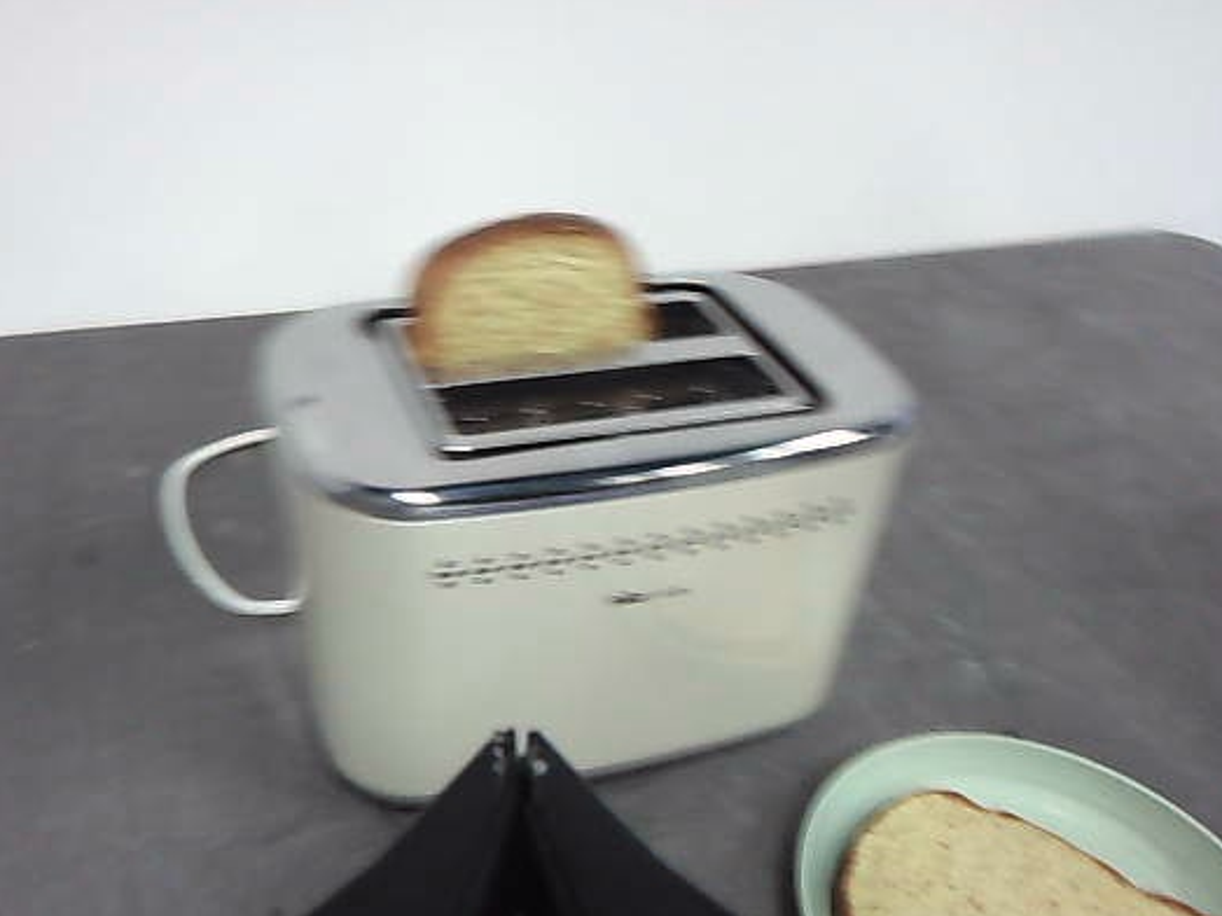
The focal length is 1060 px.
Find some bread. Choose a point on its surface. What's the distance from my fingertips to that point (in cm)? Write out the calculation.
Where the fingertips would meet: at (517, 767), depth ≈ 13.3 cm
Bread: at (524, 293), depth ≈ 43.4 cm
Forward = object depth - fingertip depth = 43.4 - 13.3 = 30.1 cm
Right of the fingertips ≈ 0.3 cm
Down from the fingertips ≈ -13.3 cm
Straight-line distance = √(forward² + right² + down²) = √(30.1² + 0.3² + (-13.3)²) = 32.9 cm
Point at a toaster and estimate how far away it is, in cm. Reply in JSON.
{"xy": [611, 557], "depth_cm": 39.1}
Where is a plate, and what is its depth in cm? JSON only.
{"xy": [1120, 821], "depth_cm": 47.7}
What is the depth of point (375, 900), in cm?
8.9
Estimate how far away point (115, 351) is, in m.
0.78
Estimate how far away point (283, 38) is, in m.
0.73
